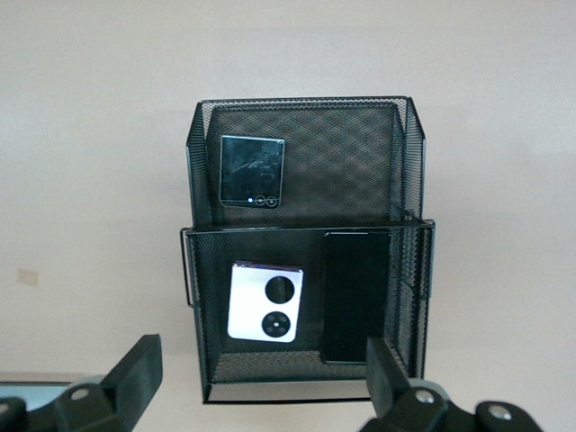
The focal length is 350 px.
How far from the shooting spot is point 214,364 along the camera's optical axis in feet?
1.407

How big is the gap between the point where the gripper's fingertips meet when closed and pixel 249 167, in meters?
0.268

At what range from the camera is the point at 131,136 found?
0.473 m

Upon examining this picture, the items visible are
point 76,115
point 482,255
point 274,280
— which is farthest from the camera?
point 482,255

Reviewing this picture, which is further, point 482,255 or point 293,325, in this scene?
point 482,255

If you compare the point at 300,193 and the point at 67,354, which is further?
the point at 67,354

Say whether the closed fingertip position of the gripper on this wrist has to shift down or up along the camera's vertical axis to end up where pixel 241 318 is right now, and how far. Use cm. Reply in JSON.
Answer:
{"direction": "down", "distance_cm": 4.9}

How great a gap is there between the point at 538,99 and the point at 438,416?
20.59 inches

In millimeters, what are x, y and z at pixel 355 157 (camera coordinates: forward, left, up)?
(481, -91, 82)

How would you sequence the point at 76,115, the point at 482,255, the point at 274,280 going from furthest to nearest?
the point at 482,255 > the point at 76,115 > the point at 274,280

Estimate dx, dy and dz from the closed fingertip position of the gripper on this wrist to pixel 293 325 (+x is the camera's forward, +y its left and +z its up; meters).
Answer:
(0.214, -0.015, -0.057)

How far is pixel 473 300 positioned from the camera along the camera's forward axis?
526 mm

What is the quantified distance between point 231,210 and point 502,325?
451 mm

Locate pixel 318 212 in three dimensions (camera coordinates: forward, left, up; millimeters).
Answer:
(496, -40, 7)

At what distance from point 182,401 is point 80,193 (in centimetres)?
36.1

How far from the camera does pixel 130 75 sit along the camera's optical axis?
457 mm

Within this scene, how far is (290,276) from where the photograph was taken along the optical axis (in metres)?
0.367

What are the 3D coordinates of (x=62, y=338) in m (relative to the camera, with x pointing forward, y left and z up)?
(0.533, 0.352, -0.188)

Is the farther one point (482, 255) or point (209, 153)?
point (482, 255)

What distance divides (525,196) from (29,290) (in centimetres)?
74.1

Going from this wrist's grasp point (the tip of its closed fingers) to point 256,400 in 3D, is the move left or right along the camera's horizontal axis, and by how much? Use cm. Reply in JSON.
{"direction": "left", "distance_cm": 2.7}

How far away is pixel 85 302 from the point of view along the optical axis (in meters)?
0.521

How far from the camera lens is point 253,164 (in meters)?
0.402

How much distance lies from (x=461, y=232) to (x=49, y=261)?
23.77 inches

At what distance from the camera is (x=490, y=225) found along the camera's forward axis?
50.3 centimetres

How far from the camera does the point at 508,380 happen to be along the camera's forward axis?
1.821ft

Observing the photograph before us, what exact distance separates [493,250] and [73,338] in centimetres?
65.1
